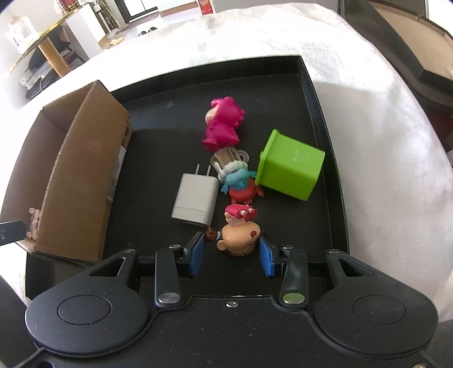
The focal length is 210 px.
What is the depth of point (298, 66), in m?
0.239
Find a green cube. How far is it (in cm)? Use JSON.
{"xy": [290, 165], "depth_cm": 16.0}
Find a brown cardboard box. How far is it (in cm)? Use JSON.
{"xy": [68, 164], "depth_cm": 15.5}
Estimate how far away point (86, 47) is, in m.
1.144
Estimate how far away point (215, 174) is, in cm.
21.4
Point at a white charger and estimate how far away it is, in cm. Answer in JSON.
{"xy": [194, 206], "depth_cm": 19.0}
